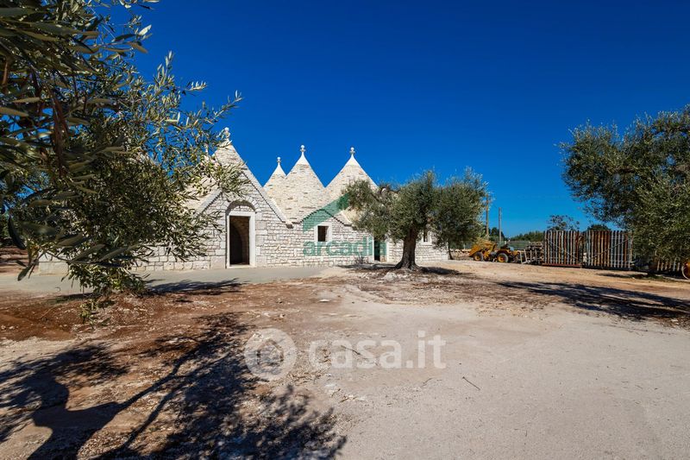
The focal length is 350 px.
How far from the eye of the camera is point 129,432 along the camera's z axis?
2898 millimetres

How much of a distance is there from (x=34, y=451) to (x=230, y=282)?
10361mm

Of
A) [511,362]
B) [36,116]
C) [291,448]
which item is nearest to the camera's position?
[36,116]

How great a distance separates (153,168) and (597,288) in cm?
1428

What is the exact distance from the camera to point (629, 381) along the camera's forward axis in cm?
397

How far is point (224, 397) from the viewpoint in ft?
11.7

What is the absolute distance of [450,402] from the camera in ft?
11.4

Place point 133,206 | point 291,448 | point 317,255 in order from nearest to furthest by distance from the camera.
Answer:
point 291,448 → point 133,206 → point 317,255

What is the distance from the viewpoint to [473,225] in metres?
15.2

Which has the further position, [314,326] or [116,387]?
[314,326]

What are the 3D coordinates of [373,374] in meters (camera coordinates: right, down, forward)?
(0.34, 1.75, 4.22)

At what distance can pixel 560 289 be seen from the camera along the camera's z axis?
38.9 ft

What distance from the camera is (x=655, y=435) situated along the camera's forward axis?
2.88m

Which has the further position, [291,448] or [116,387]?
[116,387]

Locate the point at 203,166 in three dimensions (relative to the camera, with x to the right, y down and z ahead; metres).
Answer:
(-2.07, -0.92, 5.09)

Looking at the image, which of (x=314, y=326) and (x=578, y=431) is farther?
(x=314, y=326)

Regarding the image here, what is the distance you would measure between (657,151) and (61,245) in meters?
11.4

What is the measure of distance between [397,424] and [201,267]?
16428mm

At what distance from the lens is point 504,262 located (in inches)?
1090

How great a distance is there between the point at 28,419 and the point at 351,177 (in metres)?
24.4

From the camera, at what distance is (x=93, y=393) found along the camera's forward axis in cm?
366

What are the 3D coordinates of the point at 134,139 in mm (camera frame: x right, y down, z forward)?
(-2130, -915, 3516)

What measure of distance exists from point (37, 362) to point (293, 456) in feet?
13.8
